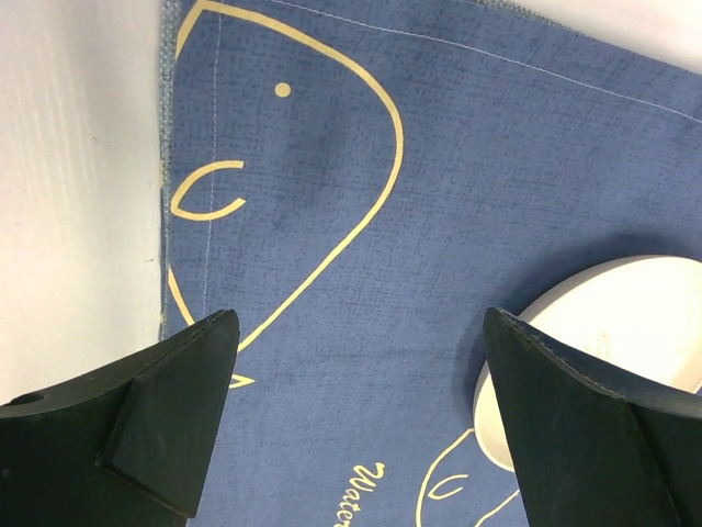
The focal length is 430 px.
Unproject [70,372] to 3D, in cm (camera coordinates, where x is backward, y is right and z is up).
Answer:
(-23.2, -15.7, -5.9)

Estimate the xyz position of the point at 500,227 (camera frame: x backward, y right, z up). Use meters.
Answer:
(-0.247, 0.083, 0.021)

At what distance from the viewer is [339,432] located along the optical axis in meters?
0.302

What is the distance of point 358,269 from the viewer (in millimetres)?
240

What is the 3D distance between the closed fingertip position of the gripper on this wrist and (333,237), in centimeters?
8.5

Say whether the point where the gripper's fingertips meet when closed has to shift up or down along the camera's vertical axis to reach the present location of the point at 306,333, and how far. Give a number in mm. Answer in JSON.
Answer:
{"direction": "down", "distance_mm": 22}

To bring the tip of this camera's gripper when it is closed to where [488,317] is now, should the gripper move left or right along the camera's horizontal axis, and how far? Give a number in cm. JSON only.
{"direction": "right", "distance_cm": 4.4}

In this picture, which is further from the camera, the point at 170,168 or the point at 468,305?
the point at 468,305

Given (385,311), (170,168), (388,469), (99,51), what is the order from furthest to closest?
(388,469)
(385,311)
(170,168)
(99,51)

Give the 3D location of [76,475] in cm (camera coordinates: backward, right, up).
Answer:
(-6.7, -4.4, -3.3)

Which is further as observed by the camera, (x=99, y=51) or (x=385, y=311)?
(x=385, y=311)

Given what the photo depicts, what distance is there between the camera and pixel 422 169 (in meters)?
0.219

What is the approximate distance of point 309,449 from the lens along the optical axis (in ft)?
0.998

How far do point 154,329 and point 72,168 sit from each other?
0.091 metres

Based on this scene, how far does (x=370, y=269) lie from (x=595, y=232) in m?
0.144

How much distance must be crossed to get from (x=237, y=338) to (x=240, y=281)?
0.081m

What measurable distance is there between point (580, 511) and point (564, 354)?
0.032m

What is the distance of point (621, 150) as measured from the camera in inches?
9.40

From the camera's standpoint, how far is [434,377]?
0.296 metres

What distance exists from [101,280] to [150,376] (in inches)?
5.84

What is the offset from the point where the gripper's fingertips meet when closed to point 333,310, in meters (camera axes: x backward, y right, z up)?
(-0.101, -0.014, -0.008)

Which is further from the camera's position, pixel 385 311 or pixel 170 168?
pixel 385 311

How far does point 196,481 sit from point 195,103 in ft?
0.477

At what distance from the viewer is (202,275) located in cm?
22.0

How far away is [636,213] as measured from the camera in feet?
0.867

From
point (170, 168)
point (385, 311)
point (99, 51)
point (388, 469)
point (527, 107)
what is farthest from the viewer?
point (388, 469)

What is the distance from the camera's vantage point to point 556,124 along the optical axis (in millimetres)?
222
